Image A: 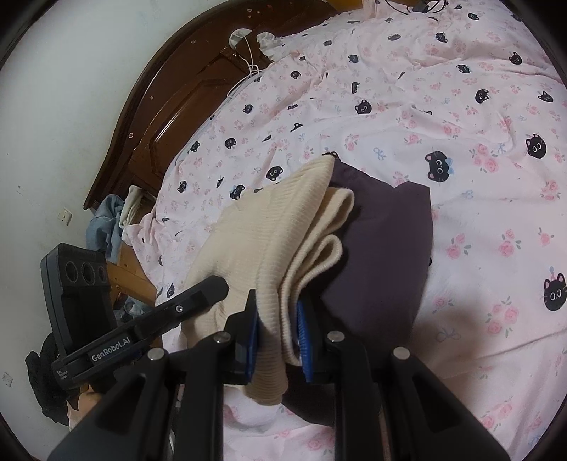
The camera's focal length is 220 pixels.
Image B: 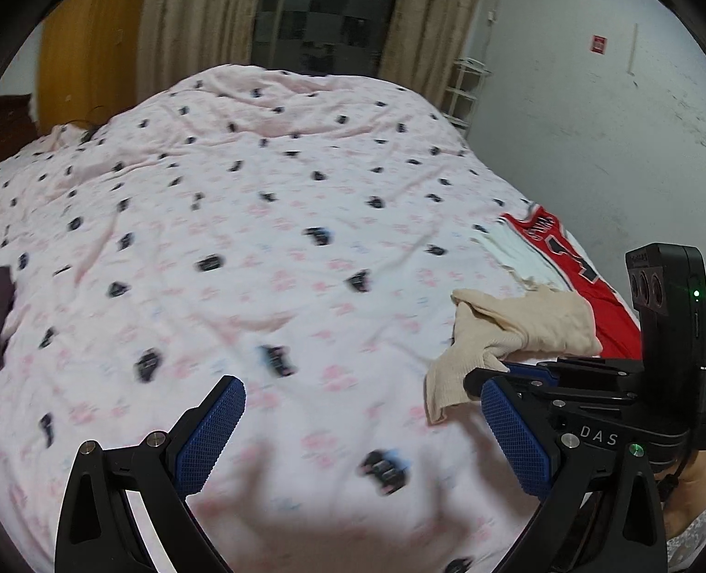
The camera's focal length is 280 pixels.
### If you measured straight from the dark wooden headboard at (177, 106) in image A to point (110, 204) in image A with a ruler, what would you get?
About 52.3 centimeters.

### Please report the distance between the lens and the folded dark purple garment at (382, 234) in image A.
11.9 centimeters, roughly.

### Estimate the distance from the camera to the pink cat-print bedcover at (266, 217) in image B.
Estimated at 36.9 centimeters.

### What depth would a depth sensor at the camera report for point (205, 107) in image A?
Looks like 80.3 centimeters.

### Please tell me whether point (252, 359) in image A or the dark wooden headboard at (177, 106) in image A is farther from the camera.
That's the dark wooden headboard at (177, 106) in image A.

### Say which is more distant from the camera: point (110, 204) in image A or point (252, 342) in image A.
Point (110, 204) in image A is the more distant one.

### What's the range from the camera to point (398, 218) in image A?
I'd say 12.1 centimeters.

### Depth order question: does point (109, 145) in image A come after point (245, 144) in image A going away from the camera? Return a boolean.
True

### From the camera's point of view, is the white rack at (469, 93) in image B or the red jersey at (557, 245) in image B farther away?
Farther: the white rack

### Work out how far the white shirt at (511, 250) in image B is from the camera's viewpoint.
Estimated at 41.0 centimeters.

